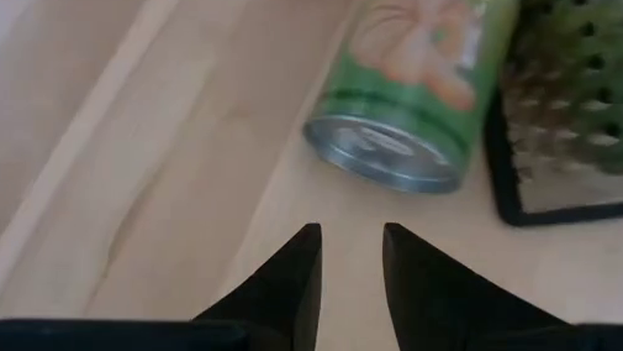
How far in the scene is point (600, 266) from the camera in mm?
203

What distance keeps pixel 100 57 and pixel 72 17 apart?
0.97 inches

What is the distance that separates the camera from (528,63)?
0.179 m

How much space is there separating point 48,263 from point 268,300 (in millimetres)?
147

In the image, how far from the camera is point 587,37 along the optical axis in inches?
5.89

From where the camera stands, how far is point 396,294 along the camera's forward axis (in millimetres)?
91

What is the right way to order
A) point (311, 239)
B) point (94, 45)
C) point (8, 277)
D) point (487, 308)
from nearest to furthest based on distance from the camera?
point (487, 308) → point (311, 239) → point (8, 277) → point (94, 45)

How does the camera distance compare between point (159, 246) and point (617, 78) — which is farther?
point (159, 246)

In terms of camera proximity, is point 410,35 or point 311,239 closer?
point 311,239

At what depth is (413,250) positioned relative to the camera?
0.086 meters

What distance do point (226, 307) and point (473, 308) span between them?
0.126 feet

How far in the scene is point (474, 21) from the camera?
146 mm

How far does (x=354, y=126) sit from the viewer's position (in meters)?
0.144

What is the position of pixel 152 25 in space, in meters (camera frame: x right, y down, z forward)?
(-0.078, -0.073, 0.193)

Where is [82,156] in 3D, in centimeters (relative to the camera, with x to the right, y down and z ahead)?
(-10.2, -0.9, 17.7)

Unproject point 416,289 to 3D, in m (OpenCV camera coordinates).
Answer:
(0.020, 0.022, 0.078)

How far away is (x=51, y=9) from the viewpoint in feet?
0.615

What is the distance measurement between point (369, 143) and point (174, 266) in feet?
0.325

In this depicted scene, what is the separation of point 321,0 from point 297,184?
3.93 inches

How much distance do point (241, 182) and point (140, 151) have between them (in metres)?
0.048

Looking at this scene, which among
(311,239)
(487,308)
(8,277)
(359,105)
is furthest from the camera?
(8,277)

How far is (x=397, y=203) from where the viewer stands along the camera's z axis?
0.194 meters

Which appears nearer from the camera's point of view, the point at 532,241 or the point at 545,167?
the point at 545,167
